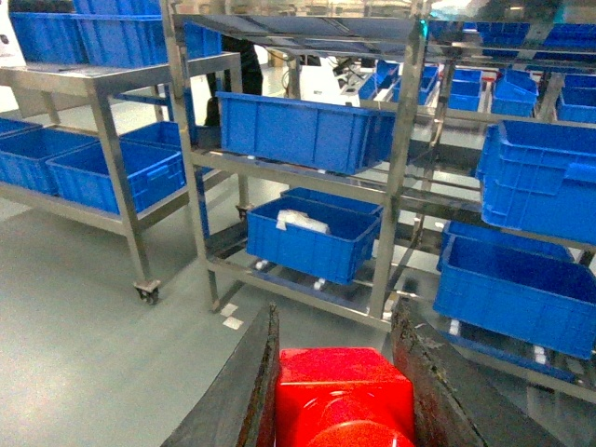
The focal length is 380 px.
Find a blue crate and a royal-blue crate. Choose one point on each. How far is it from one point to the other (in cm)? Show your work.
Blue crate: at (331, 256), depth: about 126.9 cm
Royal-blue crate: at (154, 168), depth: about 142.5 cm
Difference in the image plane: about 74.1 cm
Depth difference = 142.5 - 126.9 = 15.6 cm
Straight-line distance = sqrt(difference in the image plane^2 + depth difference^2) = sqrt(74.1^2 + 15.6^2) = 75.7 cm
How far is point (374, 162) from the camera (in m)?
1.090
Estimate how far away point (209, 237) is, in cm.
135.0
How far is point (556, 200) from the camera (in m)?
0.684
